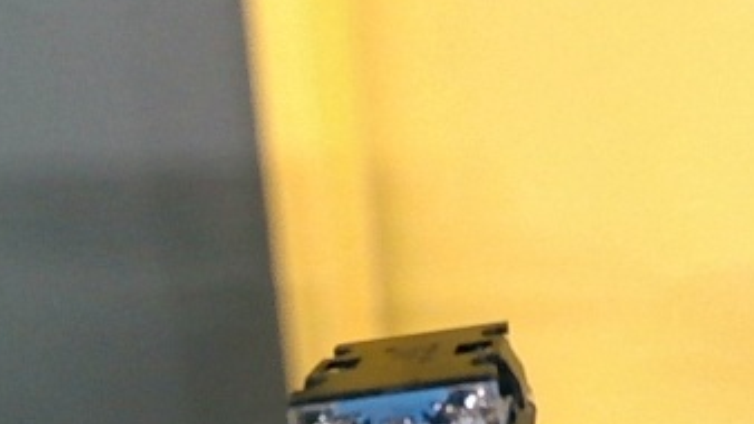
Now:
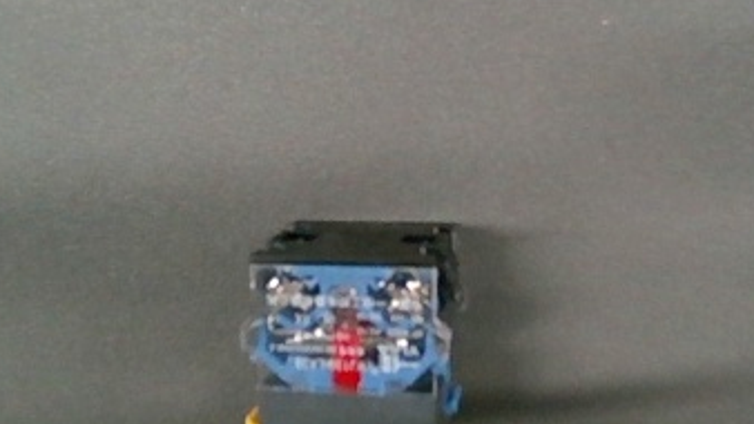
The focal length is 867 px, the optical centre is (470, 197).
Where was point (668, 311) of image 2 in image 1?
out of view
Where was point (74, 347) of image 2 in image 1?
out of view
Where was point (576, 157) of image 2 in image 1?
out of view
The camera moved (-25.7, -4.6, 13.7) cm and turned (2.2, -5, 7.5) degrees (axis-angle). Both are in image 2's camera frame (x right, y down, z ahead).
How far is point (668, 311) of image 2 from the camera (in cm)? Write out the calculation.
Same point in image 1: out of view, so can't triangulate
Depth by eye ~ 17.6 cm
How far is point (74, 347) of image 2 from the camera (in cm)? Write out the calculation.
Same point in image 1: out of view, so can't triangulate
Depth by eye ~ 18.7 cm
